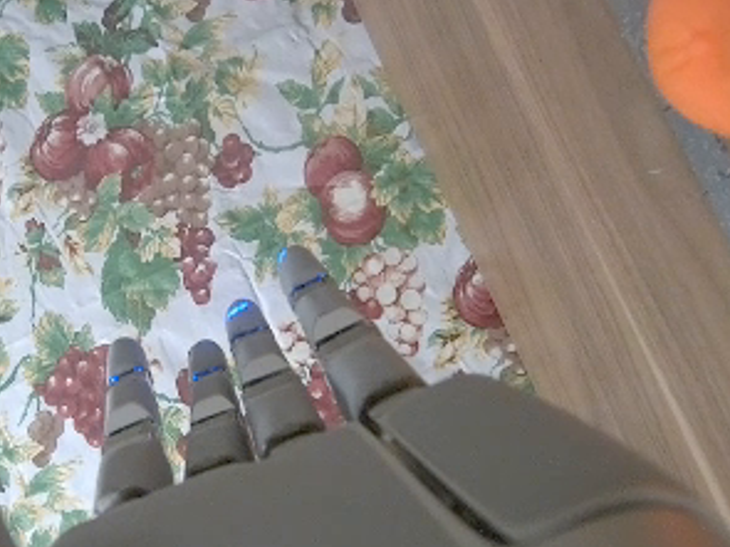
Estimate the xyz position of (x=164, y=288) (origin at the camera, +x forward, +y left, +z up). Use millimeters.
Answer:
(493, 186, -11)

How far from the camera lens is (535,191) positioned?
0.422 metres

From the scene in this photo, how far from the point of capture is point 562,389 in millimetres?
499

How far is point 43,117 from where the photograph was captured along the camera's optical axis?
49.7 centimetres

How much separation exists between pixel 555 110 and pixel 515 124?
1.65 inches

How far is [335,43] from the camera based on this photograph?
55.7cm

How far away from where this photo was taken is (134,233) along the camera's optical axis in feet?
1.628

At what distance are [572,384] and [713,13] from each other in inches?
13.48

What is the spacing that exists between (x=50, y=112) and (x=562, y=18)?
43.1 cm

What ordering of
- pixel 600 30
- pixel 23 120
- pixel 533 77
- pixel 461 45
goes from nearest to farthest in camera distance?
pixel 600 30
pixel 533 77
pixel 461 45
pixel 23 120

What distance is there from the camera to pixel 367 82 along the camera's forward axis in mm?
557

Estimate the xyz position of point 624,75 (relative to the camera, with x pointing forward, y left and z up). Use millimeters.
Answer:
(317, -111, 82)

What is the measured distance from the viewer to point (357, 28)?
1.845 feet

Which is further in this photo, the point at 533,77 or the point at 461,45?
the point at 461,45

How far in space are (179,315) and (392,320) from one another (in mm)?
194

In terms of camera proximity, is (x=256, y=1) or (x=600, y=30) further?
(x=256, y=1)

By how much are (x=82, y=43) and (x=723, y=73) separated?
521 mm

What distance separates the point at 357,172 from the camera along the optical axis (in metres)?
0.544

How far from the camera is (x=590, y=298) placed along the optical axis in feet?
1.367

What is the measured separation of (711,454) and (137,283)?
0.419 metres

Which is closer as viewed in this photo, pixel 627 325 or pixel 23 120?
pixel 627 325

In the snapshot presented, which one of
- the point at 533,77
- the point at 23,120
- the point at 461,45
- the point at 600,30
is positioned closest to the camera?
the point at 600,30

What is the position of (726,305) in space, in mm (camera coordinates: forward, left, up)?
(321, -157, -17)
